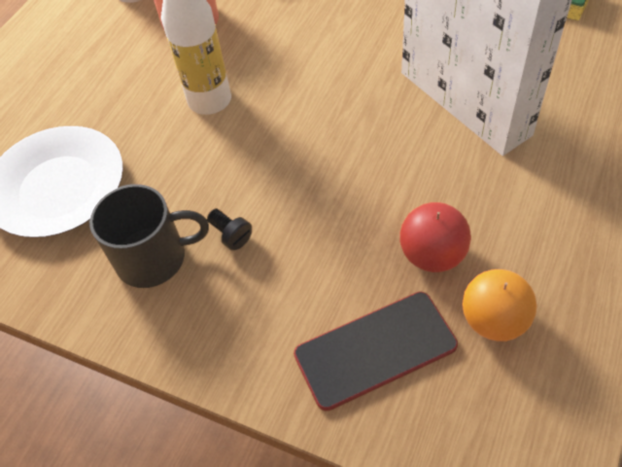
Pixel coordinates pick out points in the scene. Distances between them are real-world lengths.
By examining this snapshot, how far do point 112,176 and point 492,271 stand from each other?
1.526 ft

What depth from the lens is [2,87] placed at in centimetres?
97.3

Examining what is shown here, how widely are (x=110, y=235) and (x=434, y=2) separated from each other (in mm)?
452

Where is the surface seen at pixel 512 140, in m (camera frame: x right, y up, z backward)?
(0.241, 0.111, -0.825)

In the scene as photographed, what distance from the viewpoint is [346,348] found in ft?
2.309

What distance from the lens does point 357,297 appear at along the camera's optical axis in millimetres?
745

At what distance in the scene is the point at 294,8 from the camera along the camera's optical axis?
1023 mm

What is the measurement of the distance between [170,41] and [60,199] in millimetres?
235

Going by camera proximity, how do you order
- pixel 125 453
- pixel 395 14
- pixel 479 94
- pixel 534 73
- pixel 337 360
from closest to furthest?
pixel 337 360 → pixel 534 73 → pixel 479 94 → pixel 395 14 → pixel 125 453

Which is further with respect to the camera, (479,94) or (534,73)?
(479,94)

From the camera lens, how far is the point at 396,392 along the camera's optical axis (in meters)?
0.683

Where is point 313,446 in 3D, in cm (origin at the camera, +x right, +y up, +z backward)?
(0.2, -20.3, -65.9)

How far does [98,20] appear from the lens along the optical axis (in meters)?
1.040

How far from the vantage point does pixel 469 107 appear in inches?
33.08

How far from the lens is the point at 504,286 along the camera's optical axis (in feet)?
2.160

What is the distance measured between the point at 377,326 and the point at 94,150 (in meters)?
0.430

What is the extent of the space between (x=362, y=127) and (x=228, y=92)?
0.605ft

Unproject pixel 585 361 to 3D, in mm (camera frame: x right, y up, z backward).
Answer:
(273, -127, -686)

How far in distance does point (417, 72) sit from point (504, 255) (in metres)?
0.280

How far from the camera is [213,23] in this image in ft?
2.705

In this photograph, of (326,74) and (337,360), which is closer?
(337,360)

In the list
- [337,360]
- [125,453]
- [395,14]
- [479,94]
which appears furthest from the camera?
[125,453]

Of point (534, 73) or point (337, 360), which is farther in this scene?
point (534, 73)
